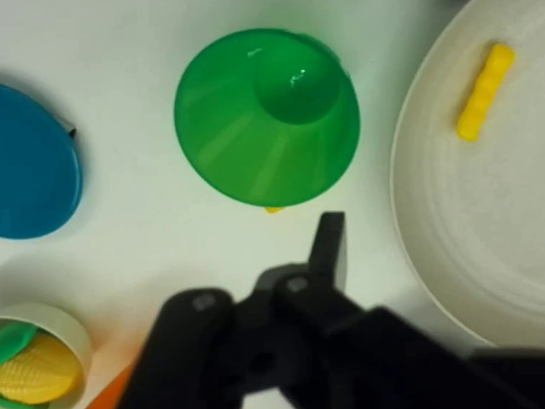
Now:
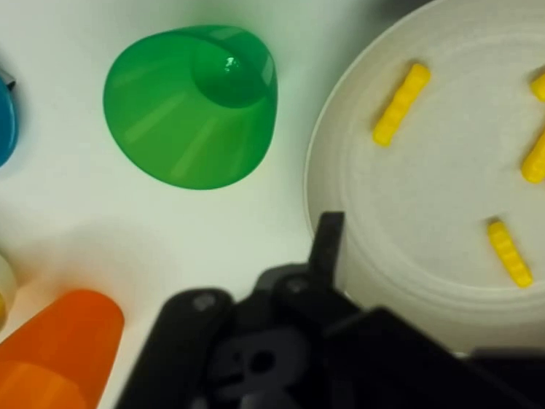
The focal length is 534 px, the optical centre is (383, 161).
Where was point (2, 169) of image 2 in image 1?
[68, 224]
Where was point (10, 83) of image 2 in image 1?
[71, 131]
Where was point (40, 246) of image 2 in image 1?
[114, 303]
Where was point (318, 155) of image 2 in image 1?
[401, 160]
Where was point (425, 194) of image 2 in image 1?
[521, 191]
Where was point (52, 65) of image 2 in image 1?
[112, 104]
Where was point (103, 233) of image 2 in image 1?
[177, 281]
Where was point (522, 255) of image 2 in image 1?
out of view
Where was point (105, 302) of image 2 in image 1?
hidden
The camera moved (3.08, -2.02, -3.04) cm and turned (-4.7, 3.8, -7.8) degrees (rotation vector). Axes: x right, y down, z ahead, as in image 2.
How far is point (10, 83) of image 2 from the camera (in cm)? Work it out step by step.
Same point in image 1: (71, 131)
Lens distortion: small
Corrected for the turn = (71, 131) rotated by (4.7, -3.8, 7.8) degrees = (28, 38)
Shift in y = 38 - 83 = -45 px
Pixels from centre = 38 - 161 = -123 px
Depth = (focal length · move down - pixels from centre · move ahead) / shift = (534 · (-2.02) - (-123) · (-3.04)) / (-45) = (-1078.68 - 373.92) / (-45) = -1452.6 / (-45) = 32.3 cm
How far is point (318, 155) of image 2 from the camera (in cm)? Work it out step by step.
Same point in image 1: (401, 160)
Lens distortion: small
Corrected for the turn = (401, 160) rotated by (4.7, -3.8, 7.8) degrees = (369, 116)
Shift in x = 369 - 318 = 51 px
Pixels from centre = 369 - 383 = -14 px
Depth = (focal length · move right - pixels from centre · move ahead) / shift = (534 · 3.08 - (-14) · (-3.04)) / 51 = (1644.72 - 42.56) / 51 = 1602.16 / 51 = 31.4 cm
